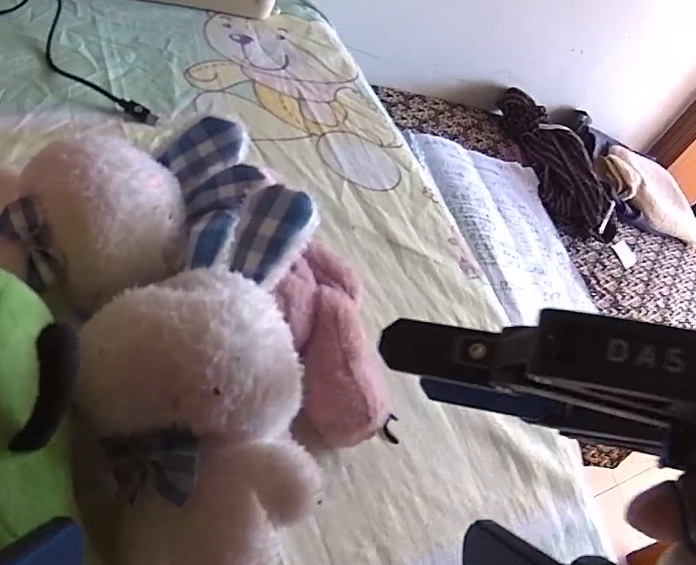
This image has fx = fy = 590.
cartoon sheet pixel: (419, 487)
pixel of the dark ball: Dark ball not visible.
